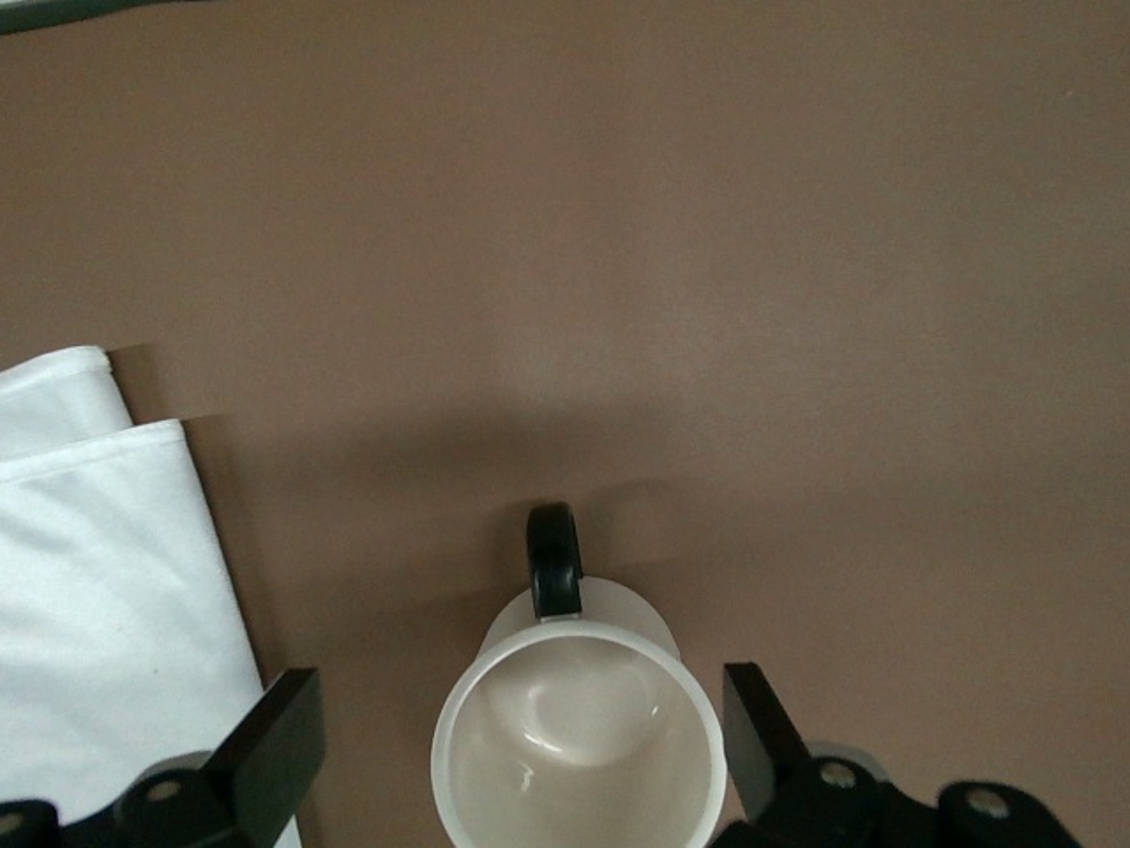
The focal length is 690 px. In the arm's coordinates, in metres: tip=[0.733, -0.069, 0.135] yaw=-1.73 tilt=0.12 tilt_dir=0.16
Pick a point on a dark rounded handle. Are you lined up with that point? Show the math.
Dark rounded handle: pixel (551, 529)
Where the gripper would land: (542, 602)
Gap right in the image ≈ 0.003 m
Gap up in the image ≈ 0.023 m
Image right, in the arm's axes = (cos(yaw), sin(yaw)) = (cos(-1.73), sin(-1.73)) = (-0.159, -0.987)
Image up, in the arm's axes = (-sin(yaw), cos(yaw)) = (0.987, -0.159)
Move = gap right × image right + gap up × image up = 0.003 × (-0.159, -0.987) + 0.023 × (0.987, -0.159) = (0.022, -0.007) m
Target = tip + move = (0.733, -0.069) + (0.022, -0.007) = (0.755, -0.076) m
Length of the move = √(0.022² + (-0.007)²) = 0.023 m
Lined up (within 0.02 m)? 0.023 ≥ 0.02, so no
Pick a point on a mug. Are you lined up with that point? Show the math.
Mug: pixel (578, 737)
Where the gripper would land: (542, 602)
Gap right in the image ≈ 0.010 m
Gap up in the image ≈ -0.076 m
Image right, in the arm's axes = (cos(yaw), sin(yaw)) = (cos(-1.73), sin(-1.73)) = (-0.159, -0.987)
Image up, in the arm's axes = (-sin(yaw), cos(yaw)) = (0.987, -0.159)
Move = gap right × image right + gap up × image up = 0.010 × (-0.159, -0.987) + (-0.076) × (0.987, -0.159) = (-0.077, 0.002) m
Target = tip + move = (0.733, -0.069) + (-0.077, 0.002) = (0.656, -0.067) m
Length of the move = √((-0.077)² + 0.002²) = 0.077 m
Lined up (within 0.02 m)? 0.077 ≥ 0.02, so no
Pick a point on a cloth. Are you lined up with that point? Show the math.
Cloth: pixel (128, 663)
Where the gripper would land: (542, 602)
Gap right in the image ≈ -0.192 m
Gap up in the image ≈ -0.045 m
Image right, in the arm's axes = (cos(yaw), sin(yaw)) = (cos(-1.73), sin(-1.73)) = (-0.159, -0.987)
Image up, in the arm's axes = (-sin(yaw), cos(yaw)) = (0.987, -0.159)
Move = gap right × image right + gap up × image up = -0.192 × (-0.159, -0.987) + (-0.045) × (0.987, -0.159) = (-0.014, 0.197) m
Target = tip + move = (0.733, -0.069) + (-0.014, 0.197) = (0.719, 0.128) m
Length of the move = √((-0.014)² + 0.197²) = 0.197 m
Lined up (within 0.02 m)? 0.197 ≥ 0.02, so no
